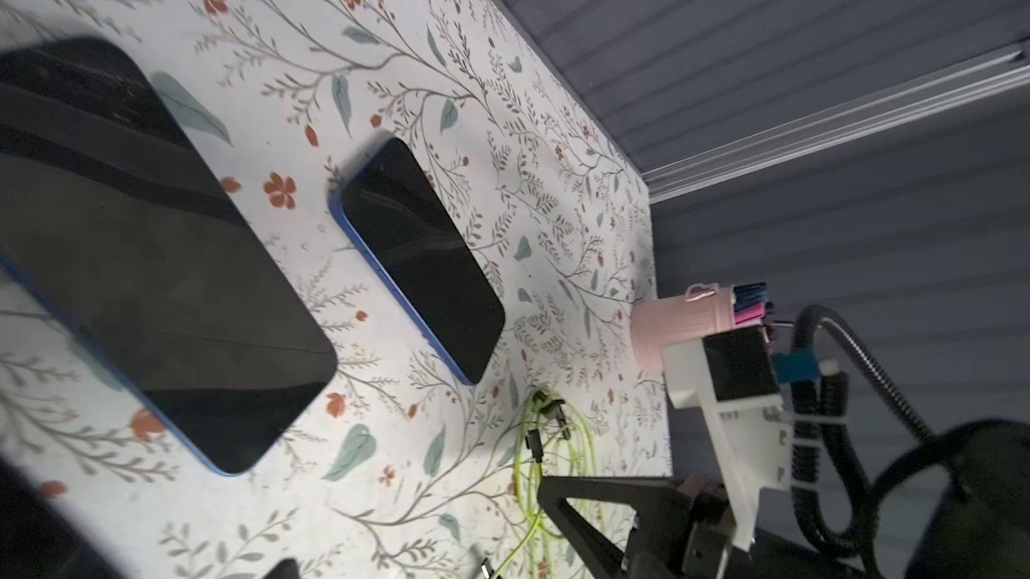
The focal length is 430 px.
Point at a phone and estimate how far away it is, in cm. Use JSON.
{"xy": [389, 212], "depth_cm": 24.1}
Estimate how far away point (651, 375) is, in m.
0.600
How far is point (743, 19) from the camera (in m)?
0.449
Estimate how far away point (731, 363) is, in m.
0.192
